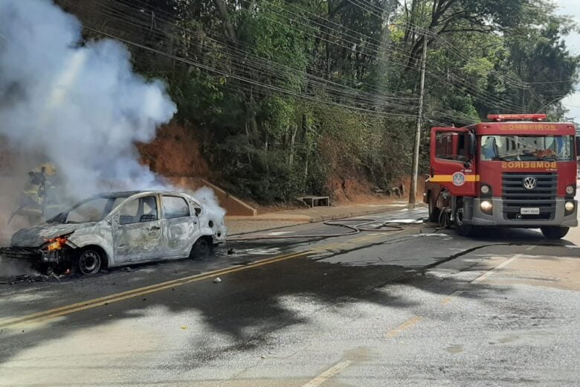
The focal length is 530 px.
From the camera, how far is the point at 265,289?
7.62m

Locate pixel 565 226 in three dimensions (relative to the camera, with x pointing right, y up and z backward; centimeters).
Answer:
(681, -82, -1301)

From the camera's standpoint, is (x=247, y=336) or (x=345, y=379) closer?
(x=345, y=379)

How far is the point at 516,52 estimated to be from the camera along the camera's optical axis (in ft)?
173

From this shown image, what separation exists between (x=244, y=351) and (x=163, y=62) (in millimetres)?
16132

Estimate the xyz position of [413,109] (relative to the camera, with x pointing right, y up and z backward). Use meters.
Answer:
(7.71, 5.24, -32.97)

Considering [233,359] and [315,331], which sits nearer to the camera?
[233,359]

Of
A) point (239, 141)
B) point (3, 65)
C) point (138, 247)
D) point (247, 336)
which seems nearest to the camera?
point (247, 336)

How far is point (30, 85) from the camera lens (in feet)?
42.4

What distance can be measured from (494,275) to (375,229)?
291 inches

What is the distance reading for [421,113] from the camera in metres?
28.7

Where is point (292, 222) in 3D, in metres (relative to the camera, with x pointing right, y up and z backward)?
(0.10, -1.06, -19.47)

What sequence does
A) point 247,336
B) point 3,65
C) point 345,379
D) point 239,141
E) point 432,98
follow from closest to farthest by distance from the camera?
1. point 345,379
2. point 247,336
3. point 3,65
4. point 239,141
5. point 432,98

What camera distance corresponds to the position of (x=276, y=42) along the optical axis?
2161 centimetres

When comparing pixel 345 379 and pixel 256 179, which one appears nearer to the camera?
pixel 345 379

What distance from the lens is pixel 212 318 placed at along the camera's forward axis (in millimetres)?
6074

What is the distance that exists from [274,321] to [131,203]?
4.46m

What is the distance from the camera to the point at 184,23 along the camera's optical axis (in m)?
20.3

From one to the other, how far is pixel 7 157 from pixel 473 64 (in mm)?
32221

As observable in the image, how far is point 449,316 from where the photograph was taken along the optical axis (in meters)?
6.12

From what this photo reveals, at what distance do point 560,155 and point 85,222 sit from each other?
10974 mm

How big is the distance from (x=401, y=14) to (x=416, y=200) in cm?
1509

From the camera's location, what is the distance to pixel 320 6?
3088 cm
